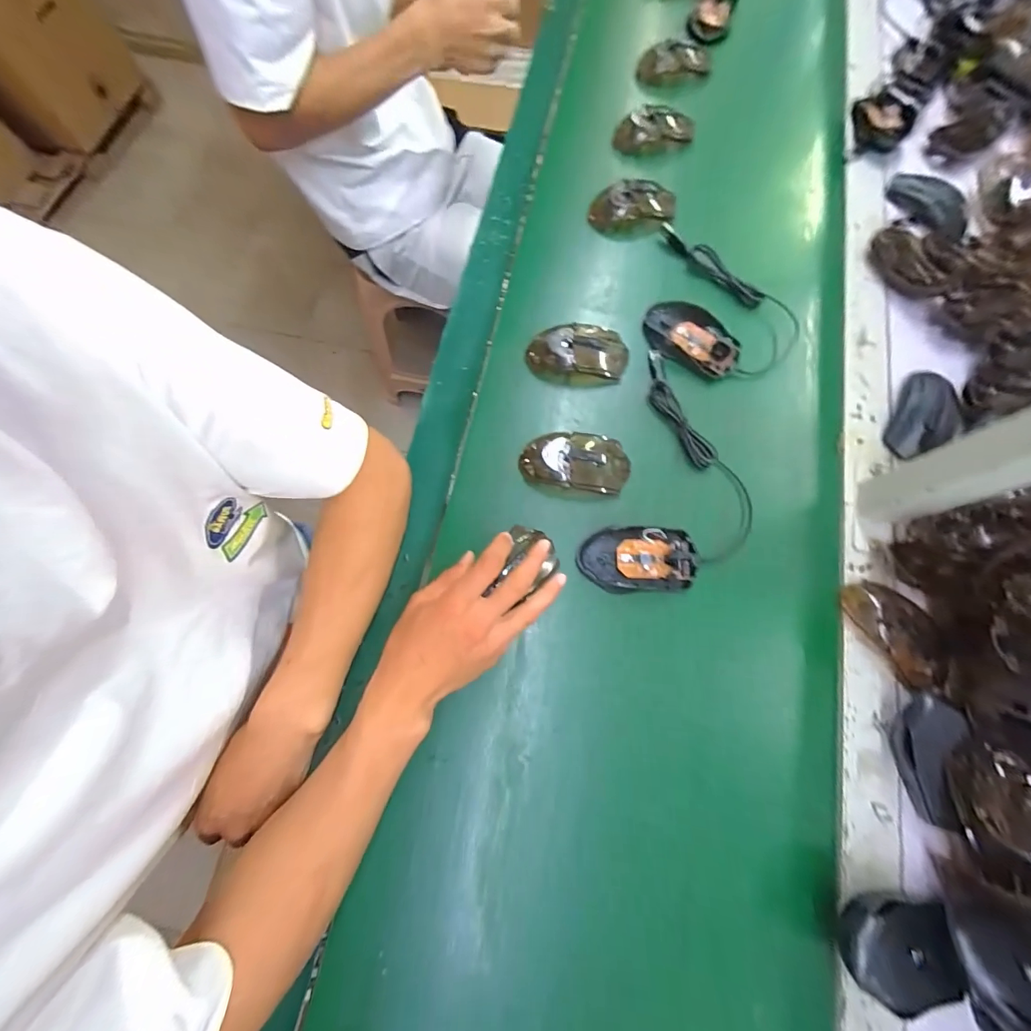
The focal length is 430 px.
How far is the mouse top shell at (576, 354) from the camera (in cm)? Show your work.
Edge pixels: (524, 354), (628, 354)
Physical size ≈ 11.3 cm
Apparent size = 628 - 524 = 104 px
Distance = focal length × physical size / apparent size = 430 × 11.3 / 104 = 46.7 cm
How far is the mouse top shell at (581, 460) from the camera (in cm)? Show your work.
Edge pixels: (518, 457), (630, 470)
Physical size ≈ 11.3 cm
Apparent size = √((630 - 518)² + (470 - 457)²) = 113 px
Distance = focal length × physical size / apparent size = 430 × 11.3 / 113 = 43.0 cm
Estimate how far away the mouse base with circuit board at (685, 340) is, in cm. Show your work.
Edge pixels: (645, 312), (738, 362)
Physical size ≈ 11.8 cm
Apparent size = √((738 - 645)² + (362 - 312)²) = 106 px
Distance = focal length × physical size / apparent size = 430 × 11.8 / 106 = 47.9 cm
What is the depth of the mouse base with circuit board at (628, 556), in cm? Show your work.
Edge pixels: (575, 562), (696, 557)
Physical size ≈ 11.5 cm
Apparent size = √((696 - 575)² + (562 - 557)²) = 121 px
Distance = focal length × physical size / apparent size = 430 × 11.5 / 121 = 40.9 cm
